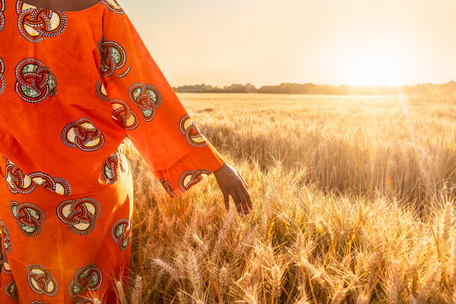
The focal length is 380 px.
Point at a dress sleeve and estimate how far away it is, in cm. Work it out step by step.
Pixel: (151, 108)
Endpoints: (103, 15), (193, 185)
Size in pixels = sqrt((193 - 103)^2 + (185 - 15)^2) = 192 px
Physical size: about 54.0 cm
Depth = focal length * physical size / size in pixels = 380 * 54.0 / 192 = 106.9 cm
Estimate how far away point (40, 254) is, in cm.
105.6
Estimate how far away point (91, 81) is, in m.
1.017
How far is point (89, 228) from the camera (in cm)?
107.0
